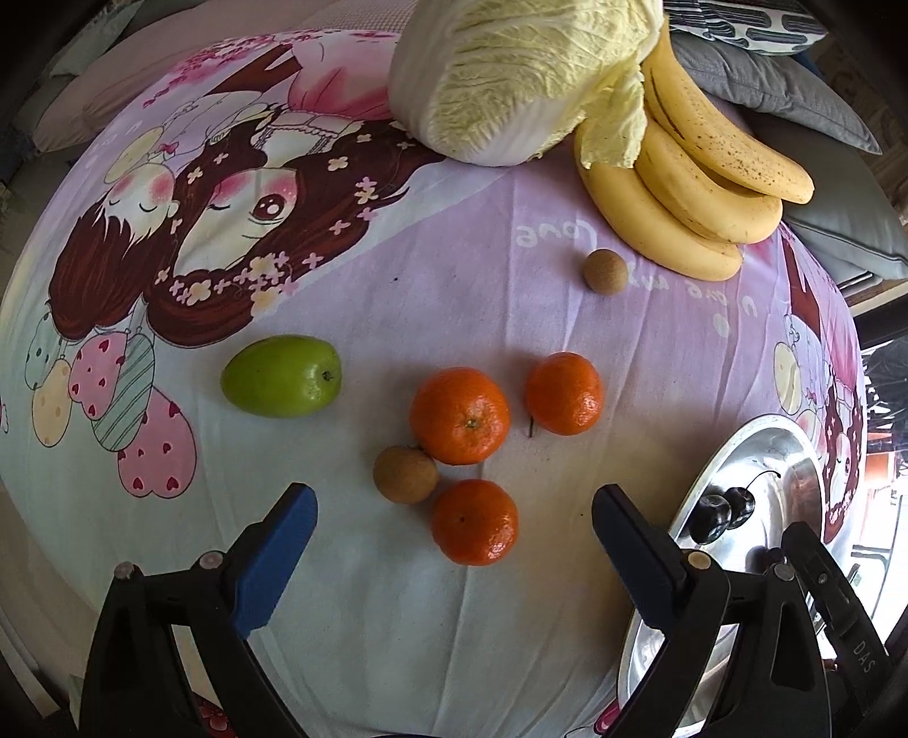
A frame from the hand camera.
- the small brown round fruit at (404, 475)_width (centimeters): 2.7
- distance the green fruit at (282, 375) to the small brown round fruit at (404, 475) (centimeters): 6.3
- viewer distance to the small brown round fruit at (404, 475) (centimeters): 13.3
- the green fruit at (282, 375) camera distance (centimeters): 12.5
